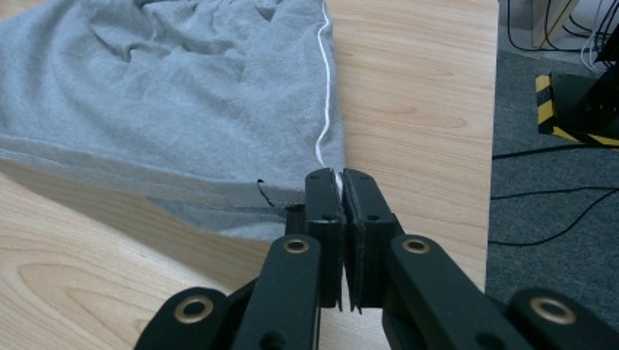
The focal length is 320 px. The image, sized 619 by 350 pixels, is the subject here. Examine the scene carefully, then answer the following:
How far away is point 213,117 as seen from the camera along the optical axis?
0.768 feet

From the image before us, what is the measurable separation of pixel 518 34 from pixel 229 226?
1.657 metres

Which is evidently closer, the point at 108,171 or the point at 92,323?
the point at 92,323

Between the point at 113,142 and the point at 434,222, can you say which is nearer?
the point at 434,222

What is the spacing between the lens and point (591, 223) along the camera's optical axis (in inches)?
34.30

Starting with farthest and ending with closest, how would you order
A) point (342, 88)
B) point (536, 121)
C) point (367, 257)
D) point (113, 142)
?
point (536, 121) → point (342, 88) → point (113, 142) → point (367, 257)

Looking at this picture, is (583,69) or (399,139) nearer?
(399,139)

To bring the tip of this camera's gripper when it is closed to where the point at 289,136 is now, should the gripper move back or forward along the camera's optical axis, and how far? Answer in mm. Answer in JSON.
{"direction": "forward", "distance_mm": 98}

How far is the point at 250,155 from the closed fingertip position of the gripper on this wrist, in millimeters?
108

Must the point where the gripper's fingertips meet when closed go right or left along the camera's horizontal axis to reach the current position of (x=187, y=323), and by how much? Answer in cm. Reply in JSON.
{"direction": "left", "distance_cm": 2.9}

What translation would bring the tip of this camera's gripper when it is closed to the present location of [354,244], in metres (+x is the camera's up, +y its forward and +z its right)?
(-0.011, -0.031, 0.003)

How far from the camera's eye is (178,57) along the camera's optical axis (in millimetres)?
280

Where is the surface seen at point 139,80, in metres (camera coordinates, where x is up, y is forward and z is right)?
(0.080, 0.267, -0.144)

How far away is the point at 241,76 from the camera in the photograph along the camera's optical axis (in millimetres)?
259

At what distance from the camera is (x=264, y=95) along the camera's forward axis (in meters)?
0.238

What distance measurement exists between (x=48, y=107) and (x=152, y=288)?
7.18 inches

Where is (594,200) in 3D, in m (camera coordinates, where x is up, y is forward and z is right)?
(-0.075, 0.911, 0.828)

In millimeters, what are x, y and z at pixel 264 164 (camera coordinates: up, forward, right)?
(7, 202, -28)

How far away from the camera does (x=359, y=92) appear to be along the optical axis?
0.286 meters

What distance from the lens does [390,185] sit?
0.227 meters

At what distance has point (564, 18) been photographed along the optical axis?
1.209 meters

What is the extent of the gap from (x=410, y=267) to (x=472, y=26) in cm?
37.3

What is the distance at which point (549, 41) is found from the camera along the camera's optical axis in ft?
4.189

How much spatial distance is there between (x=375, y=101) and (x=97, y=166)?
0.717 feet

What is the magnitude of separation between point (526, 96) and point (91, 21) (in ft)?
4.374

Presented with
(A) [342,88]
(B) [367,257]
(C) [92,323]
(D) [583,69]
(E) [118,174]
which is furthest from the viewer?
(D) [583,69]

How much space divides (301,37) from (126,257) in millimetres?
216
